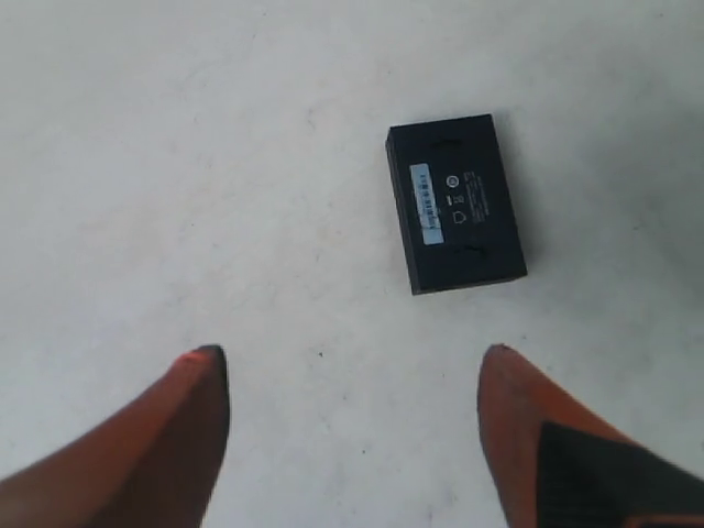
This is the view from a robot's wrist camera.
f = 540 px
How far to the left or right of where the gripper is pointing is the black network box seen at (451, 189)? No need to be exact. Right: 5 cm.
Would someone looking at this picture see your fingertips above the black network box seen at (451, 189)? No.
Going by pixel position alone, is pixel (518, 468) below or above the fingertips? Below.
